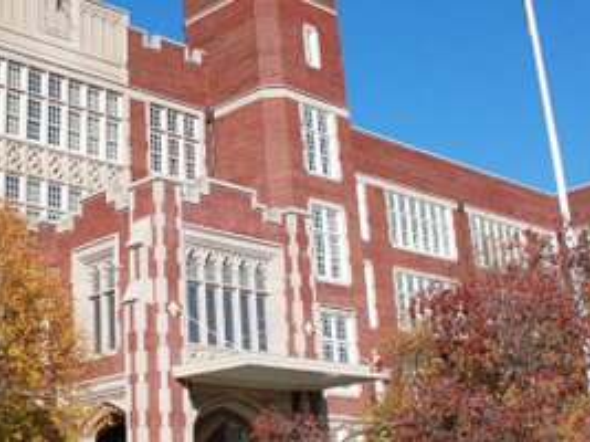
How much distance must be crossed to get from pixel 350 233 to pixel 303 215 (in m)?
7.37

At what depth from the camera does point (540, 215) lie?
54.4m

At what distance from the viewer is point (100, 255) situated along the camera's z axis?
28573 mm

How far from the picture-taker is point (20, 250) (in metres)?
22.2

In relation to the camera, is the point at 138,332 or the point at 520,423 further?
the point at 138,332

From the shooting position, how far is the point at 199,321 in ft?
88.8

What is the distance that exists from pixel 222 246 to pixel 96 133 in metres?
10.0

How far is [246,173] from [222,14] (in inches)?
266

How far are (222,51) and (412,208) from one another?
1082 centimetres

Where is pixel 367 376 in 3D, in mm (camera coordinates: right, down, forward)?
(1765, 3816, 27808)

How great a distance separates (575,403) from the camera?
80.3ft

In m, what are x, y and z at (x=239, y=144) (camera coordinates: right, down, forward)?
(-1.90, -2.63, 38.55)

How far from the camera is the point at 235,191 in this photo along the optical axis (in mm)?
29527

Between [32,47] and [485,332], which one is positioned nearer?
[485,332]

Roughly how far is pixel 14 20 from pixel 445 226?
21.0m

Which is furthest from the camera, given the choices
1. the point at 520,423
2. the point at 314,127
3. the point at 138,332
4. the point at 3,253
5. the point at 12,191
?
the point at 314,127

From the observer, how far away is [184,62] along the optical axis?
4059cm

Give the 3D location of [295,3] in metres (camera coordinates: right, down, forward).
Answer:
(-0.01, -7.74, 40.04)

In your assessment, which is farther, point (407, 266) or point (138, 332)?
point (407, 266)

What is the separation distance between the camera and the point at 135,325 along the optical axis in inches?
1031

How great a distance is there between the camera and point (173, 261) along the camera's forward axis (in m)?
26.8

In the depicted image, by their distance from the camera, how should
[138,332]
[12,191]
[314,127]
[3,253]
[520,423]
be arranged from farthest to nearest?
[314,127] → [12,191] → [138,332] → [3,253] → [520,423]

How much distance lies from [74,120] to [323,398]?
12.8 metres
